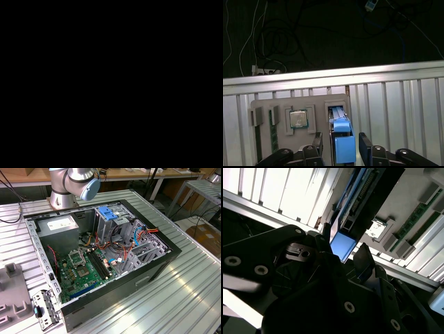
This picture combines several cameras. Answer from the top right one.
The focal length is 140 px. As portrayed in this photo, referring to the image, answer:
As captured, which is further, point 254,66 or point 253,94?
point 254,66

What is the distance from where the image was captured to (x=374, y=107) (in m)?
0.30

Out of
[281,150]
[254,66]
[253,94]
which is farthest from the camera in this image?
[254,66]

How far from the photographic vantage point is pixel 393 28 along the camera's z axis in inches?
44.52

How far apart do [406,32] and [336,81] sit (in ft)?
3.65

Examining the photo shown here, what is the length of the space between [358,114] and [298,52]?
0.96 metres

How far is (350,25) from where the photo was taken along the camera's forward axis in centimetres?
112.7

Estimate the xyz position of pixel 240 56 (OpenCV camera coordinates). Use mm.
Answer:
(-786, -238, 1141)

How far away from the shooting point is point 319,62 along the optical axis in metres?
1.13

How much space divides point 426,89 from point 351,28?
3.133 feet

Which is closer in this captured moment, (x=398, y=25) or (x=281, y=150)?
(x=281, y=150)

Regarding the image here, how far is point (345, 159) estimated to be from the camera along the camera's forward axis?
138mm

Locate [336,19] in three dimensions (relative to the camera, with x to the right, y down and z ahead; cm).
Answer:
(2.4, -54.2, 112.5)

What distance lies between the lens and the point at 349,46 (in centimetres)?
113.0

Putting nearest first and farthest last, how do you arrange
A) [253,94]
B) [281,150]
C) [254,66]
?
1. [281,150]
2. [253,94]
3. [254,66]

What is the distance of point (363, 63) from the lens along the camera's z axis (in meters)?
1.13

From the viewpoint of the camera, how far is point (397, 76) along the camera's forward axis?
299 millimetres

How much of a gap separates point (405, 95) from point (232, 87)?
38.1cm

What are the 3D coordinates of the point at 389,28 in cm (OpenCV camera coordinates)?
(46.8, -47.2, 113.0)

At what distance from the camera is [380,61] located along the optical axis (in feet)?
3.72

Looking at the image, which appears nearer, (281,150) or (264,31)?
(281,150)

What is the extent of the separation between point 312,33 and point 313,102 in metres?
0.97

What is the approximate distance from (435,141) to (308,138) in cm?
28.2
